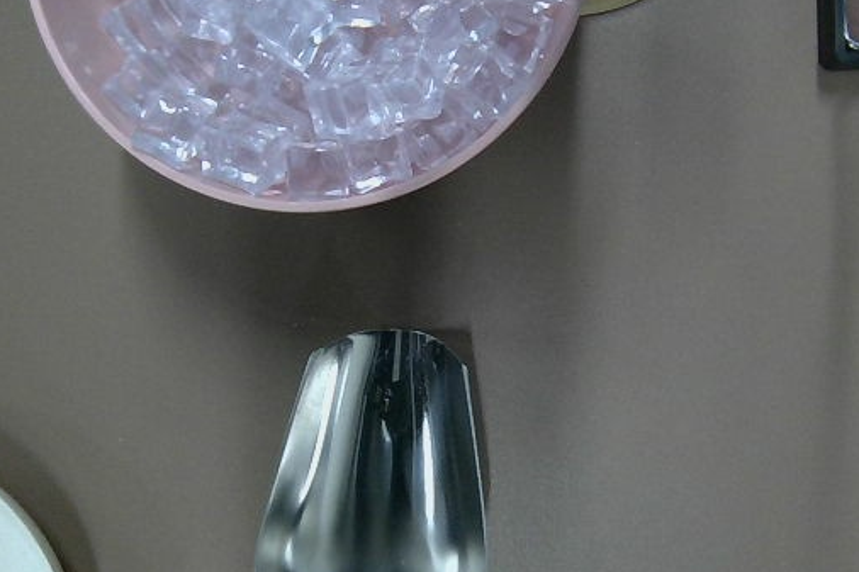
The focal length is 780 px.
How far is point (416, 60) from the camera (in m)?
0.292
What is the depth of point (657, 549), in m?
0.359
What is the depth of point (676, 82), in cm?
35.2
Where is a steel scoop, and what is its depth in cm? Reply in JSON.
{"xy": [372, 545], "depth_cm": 33.5}
